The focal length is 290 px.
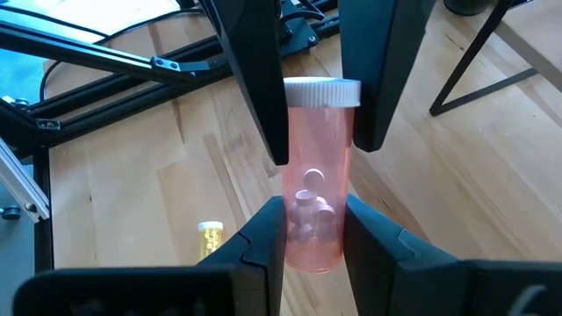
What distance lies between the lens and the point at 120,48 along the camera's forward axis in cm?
48.0

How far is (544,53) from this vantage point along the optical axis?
21.8 cm

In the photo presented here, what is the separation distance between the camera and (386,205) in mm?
327

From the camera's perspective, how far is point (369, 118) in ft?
0.30

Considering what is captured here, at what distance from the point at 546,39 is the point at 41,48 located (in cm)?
46.7

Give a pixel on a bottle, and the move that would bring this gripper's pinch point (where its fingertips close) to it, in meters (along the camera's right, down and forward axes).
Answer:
(313, 211), offset (-0.002, -0.002, -0.018)

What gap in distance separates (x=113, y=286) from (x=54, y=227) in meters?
0.42

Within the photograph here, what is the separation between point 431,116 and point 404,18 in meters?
0.34

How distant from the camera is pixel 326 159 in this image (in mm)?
91

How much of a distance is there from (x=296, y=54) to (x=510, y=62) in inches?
12.04

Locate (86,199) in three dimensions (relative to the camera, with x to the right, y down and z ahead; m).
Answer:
(-0.258, 0.053, 0.363)

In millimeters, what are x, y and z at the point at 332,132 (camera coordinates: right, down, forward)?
(14, -8, 89)

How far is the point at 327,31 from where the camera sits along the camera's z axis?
0.44 metres

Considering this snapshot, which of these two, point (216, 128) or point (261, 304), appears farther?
point (216, 128)

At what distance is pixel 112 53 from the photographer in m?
0.34

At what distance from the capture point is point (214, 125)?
397 mm

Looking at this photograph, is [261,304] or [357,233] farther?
[357,233]

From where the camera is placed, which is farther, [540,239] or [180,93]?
[180,93]
